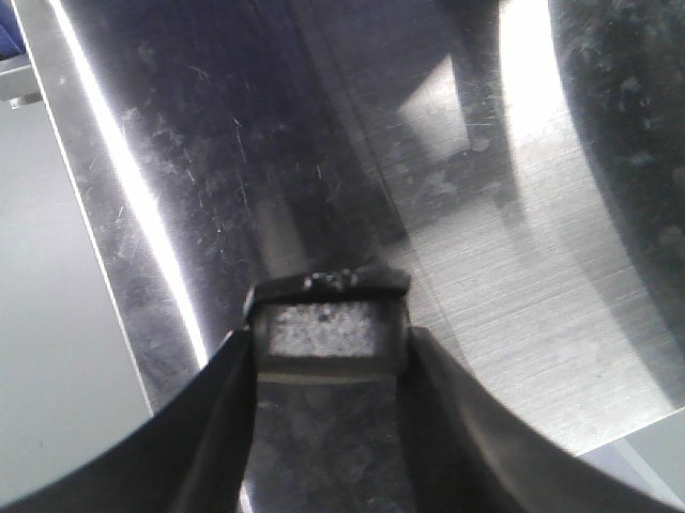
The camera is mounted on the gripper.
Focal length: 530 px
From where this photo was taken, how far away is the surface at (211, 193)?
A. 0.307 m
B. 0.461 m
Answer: A.
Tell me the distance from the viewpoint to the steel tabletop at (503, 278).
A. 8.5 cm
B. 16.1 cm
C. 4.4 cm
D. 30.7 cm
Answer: D.
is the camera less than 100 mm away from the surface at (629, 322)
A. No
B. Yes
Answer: A.
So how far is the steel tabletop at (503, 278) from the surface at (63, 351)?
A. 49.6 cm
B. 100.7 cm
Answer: B.
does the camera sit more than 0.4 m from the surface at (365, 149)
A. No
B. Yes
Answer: A.
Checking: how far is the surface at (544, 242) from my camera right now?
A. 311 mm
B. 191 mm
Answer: A.
